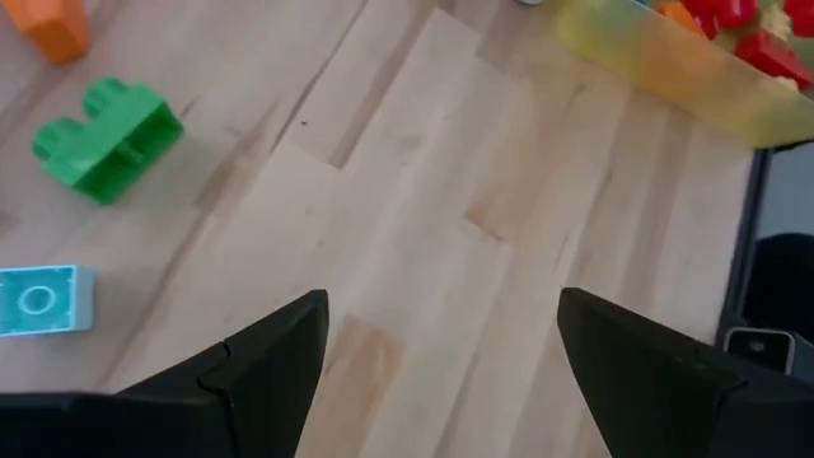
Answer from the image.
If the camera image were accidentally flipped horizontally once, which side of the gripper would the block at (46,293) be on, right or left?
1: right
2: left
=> 1
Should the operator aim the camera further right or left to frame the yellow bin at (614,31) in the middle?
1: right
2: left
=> 1
